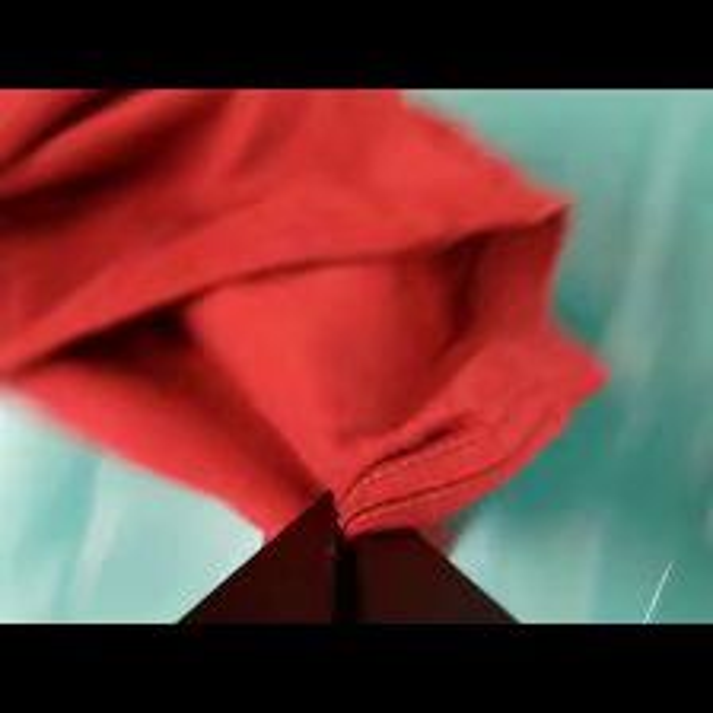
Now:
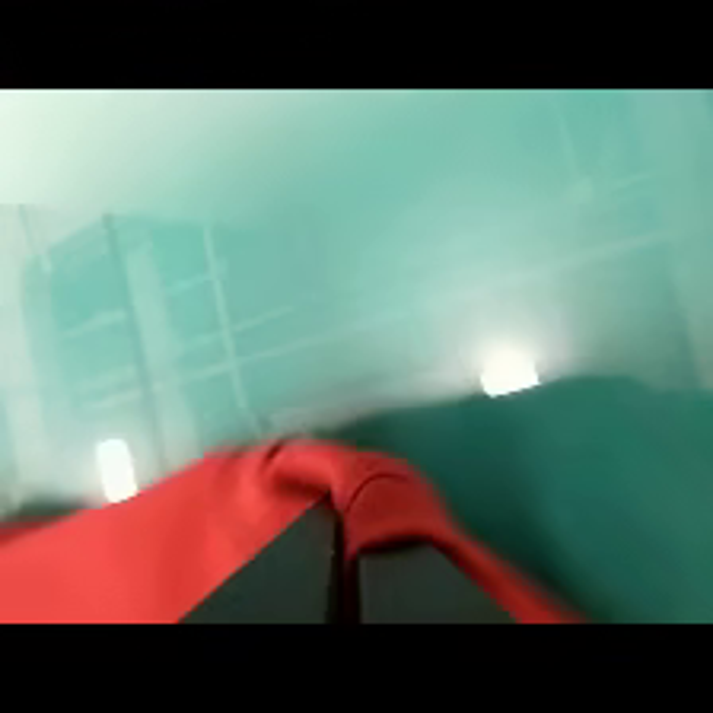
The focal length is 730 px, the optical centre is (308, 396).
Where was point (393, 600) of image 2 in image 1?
on the gripper
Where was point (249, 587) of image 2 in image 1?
on the gripper
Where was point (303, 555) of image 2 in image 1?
on the gripper
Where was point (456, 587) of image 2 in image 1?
on the gripper
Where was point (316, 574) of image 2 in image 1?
on the gripper
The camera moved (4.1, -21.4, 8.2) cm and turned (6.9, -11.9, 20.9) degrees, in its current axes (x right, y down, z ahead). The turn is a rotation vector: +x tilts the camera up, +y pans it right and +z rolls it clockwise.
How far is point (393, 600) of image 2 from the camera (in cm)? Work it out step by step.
Same point in image 1: it moves with the camera, so can't triangulate
Estimated depth ≈ 11.4 cm
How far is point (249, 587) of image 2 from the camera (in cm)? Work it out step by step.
Same point in image 1: it moves with the camera, so can't triangulate
Estimated depth ≈ 11.3 cm
